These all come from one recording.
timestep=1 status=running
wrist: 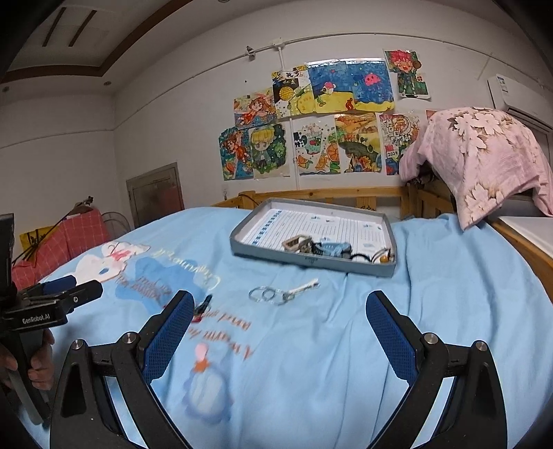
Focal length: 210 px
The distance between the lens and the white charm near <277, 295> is 355 mm.
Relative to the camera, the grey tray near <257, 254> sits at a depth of 435 mm.
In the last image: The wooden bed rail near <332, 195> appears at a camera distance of 1216 mm.
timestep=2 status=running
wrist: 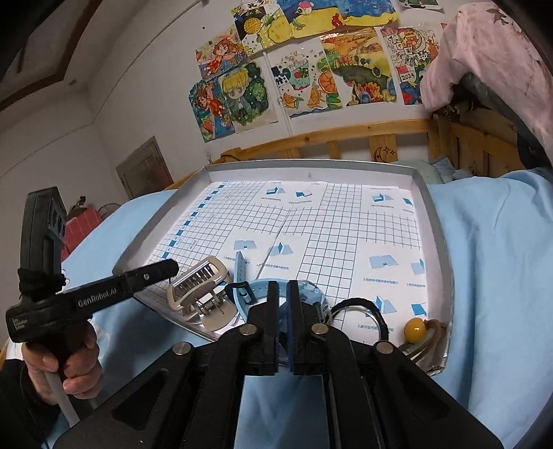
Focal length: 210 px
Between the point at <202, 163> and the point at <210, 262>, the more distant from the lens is the point at <202, 163>.
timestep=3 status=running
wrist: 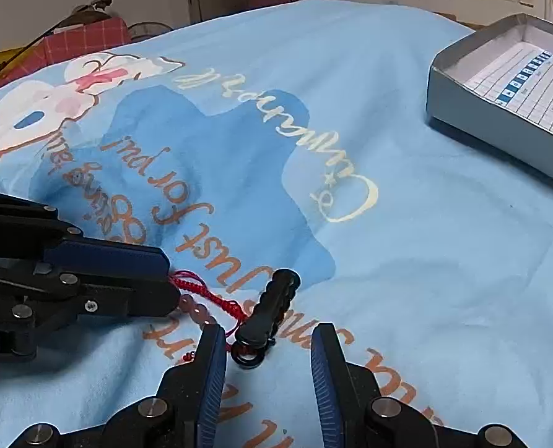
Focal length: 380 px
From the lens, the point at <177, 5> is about 2077 mm away.
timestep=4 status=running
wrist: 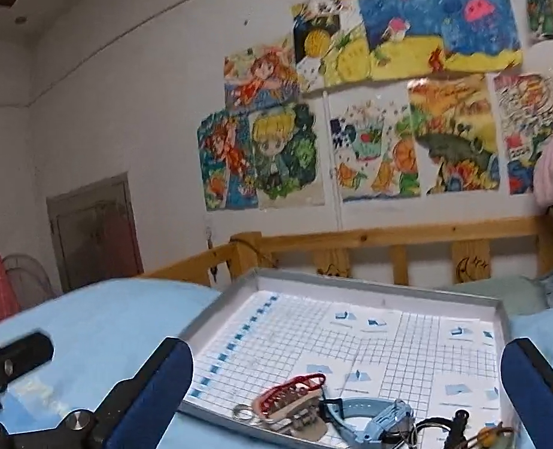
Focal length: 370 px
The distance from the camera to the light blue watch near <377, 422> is 244 mm.
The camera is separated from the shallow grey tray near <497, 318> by 380 mm.
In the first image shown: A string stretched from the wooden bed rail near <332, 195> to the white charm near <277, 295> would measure 975 mm.
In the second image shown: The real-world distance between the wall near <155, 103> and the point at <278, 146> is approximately 991 mm.
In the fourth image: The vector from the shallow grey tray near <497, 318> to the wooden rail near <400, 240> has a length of 706 mm.
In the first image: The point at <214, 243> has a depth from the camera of 482 mm.
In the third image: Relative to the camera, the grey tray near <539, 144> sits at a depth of 180 mm.
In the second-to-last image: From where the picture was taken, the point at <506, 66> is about 279 mm away.
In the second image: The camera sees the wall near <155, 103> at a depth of 1102 mm.
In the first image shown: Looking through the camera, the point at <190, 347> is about 225 mm away.
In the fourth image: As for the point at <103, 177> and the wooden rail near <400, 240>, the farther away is the point at <103, 177>.
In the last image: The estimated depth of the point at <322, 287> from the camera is 495 mm.
